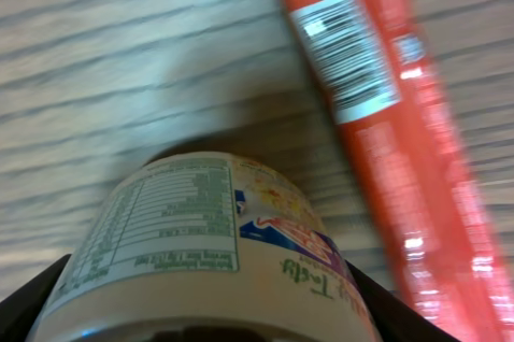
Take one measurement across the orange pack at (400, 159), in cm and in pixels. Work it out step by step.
Real span ≈ 2.8 cm
Endpoints: (357, 175), (458, 139)
Apparent span = √((458 - 357)² + (175 - 139)²) = 107 px
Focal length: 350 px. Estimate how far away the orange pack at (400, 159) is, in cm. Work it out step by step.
Distance = focal length × real span / apparent span = 350 × 2.8 / 107 = 9.2 cm
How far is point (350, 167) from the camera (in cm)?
10.6
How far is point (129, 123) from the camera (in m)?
0.107
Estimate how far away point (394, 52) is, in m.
0.090
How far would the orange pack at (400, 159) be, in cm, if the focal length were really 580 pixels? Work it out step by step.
Distance = focal length × real span / apparent span = 580 × 2.8 / 107 = 15.2 cm
